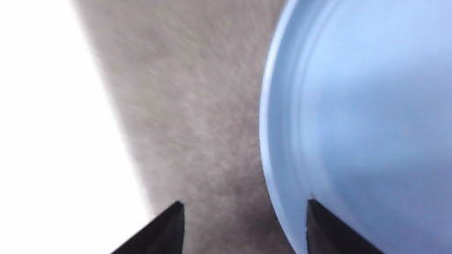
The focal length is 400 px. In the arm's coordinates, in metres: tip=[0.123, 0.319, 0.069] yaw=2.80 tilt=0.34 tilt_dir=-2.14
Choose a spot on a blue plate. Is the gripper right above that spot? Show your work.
Blue plate: pixel (391, 115)
Where the gripper would land: (236, 179)
Error right in the picture ≈ 0.067 m
Error up in the picture ≈ 0.030 m
Picture right, in the arm's axes = (cos(yaw), sin(yaw)) = (cos(2.80), sin(2.80)) = (-0.942, 0.335)
Picture up, in the arm's axes = (-sin(yaw), cos(yaw)) = (-0.335, -0.942)
Move = error right × picture right + error up × picture up = 0.067 × (-0.942, 0.335) + 0.030 × (-0.335, -0.942) = (-0.073, -0.006) m
New position = tip + move = (0.123, 0.319) + (-0.073, -0.006) = (0.050, 0.313) m
Length of the move = √((-0.073)² + (-0.006)²) = 0.073 m
Lined up (within 0.02 m)? 0.073 ≥ 0.02, so no
